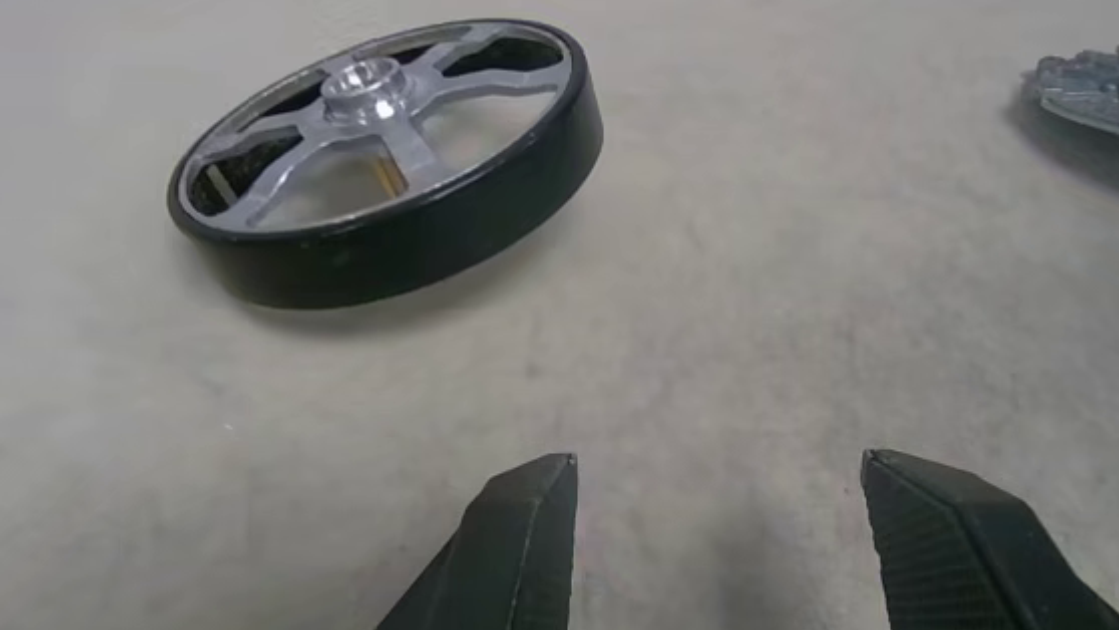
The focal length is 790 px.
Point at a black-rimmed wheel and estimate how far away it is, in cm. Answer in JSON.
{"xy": [337, 189], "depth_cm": 17.6}
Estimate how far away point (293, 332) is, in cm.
15.9
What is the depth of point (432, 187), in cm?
13.6
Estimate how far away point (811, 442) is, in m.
0.145
